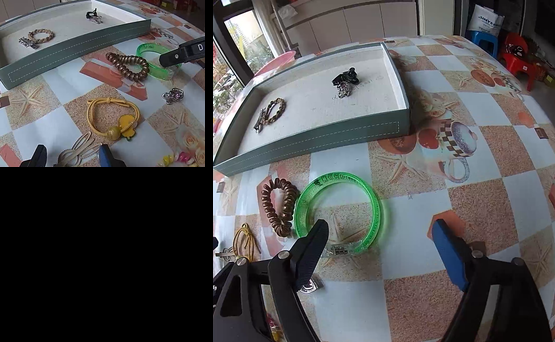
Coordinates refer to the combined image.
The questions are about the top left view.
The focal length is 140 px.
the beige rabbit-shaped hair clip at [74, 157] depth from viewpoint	113 mm
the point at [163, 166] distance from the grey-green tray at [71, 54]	178 mm
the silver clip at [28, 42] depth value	231 mm
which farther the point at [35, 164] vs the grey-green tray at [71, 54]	The grey-green tray at [71, 54]
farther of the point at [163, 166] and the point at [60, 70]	The point at [60, 70]
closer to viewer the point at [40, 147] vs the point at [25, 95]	The point at [40, 147]
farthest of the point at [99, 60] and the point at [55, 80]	The point at [99, 60]
